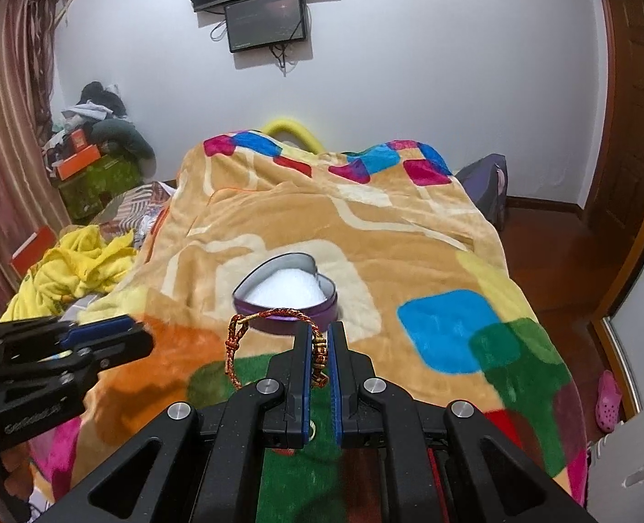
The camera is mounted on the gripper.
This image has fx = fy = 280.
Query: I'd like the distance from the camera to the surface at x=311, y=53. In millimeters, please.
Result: 1129 mm.
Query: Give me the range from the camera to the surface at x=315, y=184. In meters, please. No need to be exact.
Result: Roughly 0.61 m.
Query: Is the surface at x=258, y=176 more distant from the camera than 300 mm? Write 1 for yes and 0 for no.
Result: 1
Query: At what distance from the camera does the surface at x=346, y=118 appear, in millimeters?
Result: Depth: 1343 mm.
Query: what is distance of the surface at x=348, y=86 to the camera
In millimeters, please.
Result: Somewhere near 1228 mm.
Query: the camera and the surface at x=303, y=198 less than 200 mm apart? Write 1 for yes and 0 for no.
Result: 0
